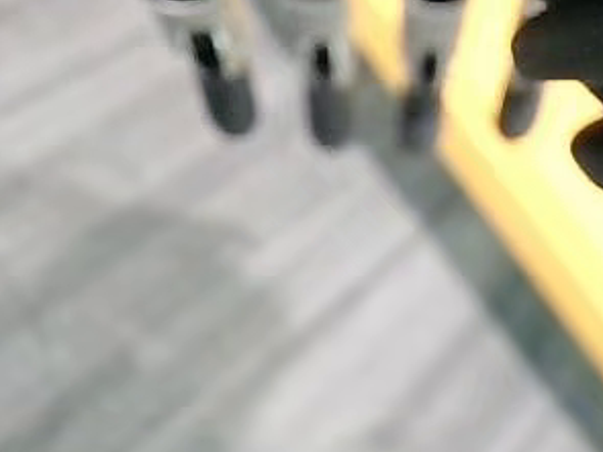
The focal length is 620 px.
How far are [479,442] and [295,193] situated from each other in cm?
30.6

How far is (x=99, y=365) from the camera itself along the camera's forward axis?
503 millimetres

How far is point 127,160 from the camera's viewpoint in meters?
0.549

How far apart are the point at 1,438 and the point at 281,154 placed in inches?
12.96

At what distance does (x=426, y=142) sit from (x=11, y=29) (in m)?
0.474

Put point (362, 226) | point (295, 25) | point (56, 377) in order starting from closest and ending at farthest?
1. point (295, 25)
2. point (56, 377)
3. point (362, 226)

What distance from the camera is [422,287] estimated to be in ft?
2.017

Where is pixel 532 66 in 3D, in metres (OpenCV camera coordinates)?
(0.031, -0.021, 0.081)

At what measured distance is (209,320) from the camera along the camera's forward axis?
1.768 feet

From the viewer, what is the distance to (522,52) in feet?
0.271

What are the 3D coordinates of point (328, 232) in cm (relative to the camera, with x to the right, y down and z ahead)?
(2.8, 0.6, 59.5)

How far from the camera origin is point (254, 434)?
528 mm

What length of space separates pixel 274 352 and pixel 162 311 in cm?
10.4

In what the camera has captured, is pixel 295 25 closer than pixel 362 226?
Yes

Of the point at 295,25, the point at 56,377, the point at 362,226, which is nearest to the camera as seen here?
the point at 295,25

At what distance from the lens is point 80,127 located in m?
0.542

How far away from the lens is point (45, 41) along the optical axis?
551 mm

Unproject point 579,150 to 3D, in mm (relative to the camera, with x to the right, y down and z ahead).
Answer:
(38, -10, 83)

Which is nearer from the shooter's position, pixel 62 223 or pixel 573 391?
pixel 62 223

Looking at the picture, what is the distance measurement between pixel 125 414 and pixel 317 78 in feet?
1.306

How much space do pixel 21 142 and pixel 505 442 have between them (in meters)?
0.524

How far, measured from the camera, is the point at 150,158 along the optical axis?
0.556 metres

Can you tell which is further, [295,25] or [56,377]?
[56,377]
